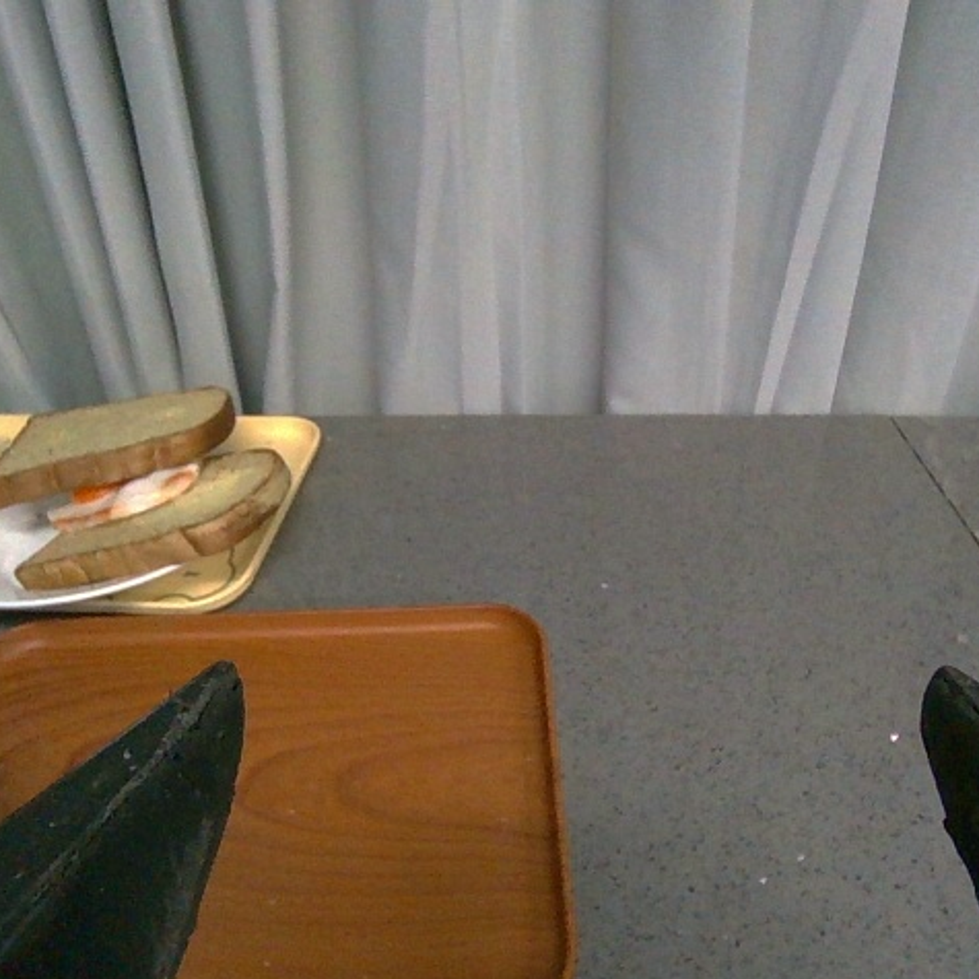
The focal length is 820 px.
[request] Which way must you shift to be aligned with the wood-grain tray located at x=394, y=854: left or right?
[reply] left
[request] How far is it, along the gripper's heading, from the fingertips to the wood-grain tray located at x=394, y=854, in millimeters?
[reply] about 151 millimeters
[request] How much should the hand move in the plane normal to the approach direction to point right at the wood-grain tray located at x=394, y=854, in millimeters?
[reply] left: 60 millimeters / down: 234 millimeters
